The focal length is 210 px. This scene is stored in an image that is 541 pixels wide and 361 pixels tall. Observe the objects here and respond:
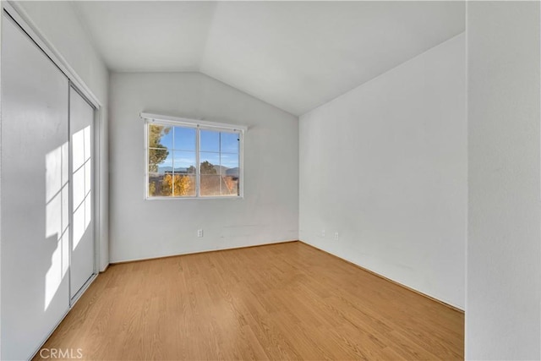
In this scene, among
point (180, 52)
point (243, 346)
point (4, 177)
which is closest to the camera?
point (4, 177)

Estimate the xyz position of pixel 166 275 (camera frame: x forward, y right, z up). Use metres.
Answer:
(2.63, -1.27, -1.16)

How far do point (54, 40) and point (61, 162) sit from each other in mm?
913

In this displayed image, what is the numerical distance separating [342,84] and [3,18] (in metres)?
3.05

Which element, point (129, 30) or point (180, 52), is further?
point (180, 52)

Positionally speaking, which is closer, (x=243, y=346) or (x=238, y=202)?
(x=243, y=346)

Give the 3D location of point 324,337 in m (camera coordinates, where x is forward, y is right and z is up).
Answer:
(1.56, 0.39, -1.15)

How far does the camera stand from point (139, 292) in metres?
2.20

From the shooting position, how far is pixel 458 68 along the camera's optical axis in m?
1.91

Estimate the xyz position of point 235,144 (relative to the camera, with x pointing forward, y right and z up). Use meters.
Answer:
(3.79, -0.62, 0.64)

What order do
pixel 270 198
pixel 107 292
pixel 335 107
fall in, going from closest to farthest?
pixel 107 292 < pixel 335 107 < pixel 270 198

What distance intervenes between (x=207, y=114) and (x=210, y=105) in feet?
0.55

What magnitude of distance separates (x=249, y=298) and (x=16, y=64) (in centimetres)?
239

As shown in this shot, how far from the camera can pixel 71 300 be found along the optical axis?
6.39 feet

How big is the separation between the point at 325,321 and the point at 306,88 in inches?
117

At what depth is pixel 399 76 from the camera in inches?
94.5

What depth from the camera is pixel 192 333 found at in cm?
161

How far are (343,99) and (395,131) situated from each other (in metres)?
1.02

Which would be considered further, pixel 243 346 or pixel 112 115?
pixel 112 115

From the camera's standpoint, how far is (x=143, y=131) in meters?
3.11

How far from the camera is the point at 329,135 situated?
3.49 m

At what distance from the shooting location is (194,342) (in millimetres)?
1519

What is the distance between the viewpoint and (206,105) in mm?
3523
